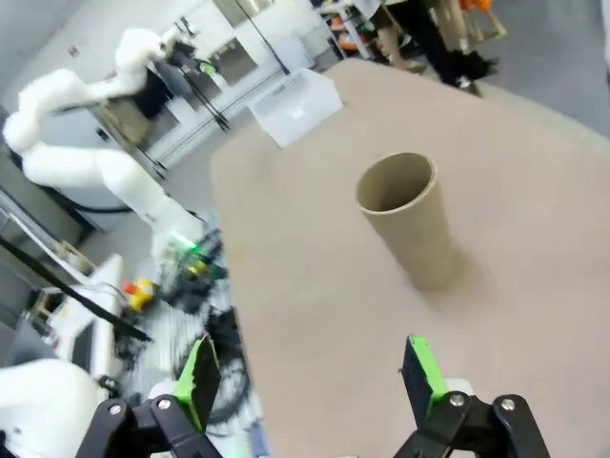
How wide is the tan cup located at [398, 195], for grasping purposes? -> About 0.070 m.
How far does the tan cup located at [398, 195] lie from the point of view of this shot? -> About 0.378 m.
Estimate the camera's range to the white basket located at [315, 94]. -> About 0.768 m.
